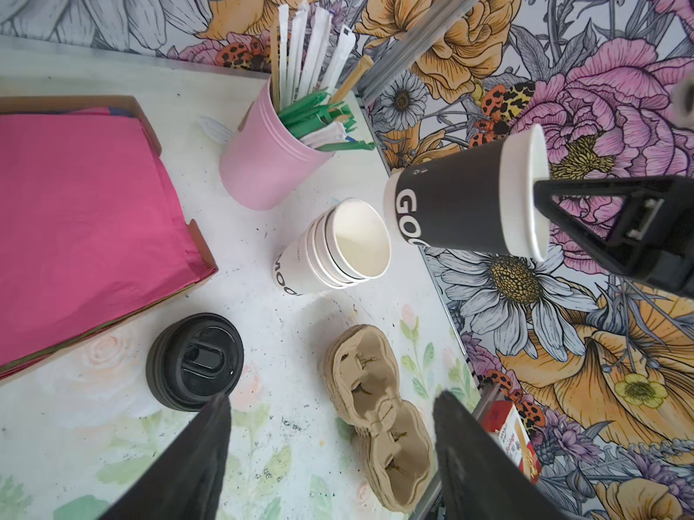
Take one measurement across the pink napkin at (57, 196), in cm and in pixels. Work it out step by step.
True span ≈ 20.1 cm
Edges: (55, 115), (62, 341)
Span in the image = √((62 - 55)² + (341 - 115)²) = 226 px
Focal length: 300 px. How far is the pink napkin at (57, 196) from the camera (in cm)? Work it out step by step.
Distance = focal length × true span / span in the image = 300 × 20.1 / 226 = 26.7 cm
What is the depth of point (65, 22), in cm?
35.8
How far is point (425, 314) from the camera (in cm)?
62.8
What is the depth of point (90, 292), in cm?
27.3
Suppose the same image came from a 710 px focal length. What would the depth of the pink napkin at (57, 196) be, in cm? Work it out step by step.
Distance = focal length × true span / span in the image = 710 × 20.1 / 226 = 63.1 cm
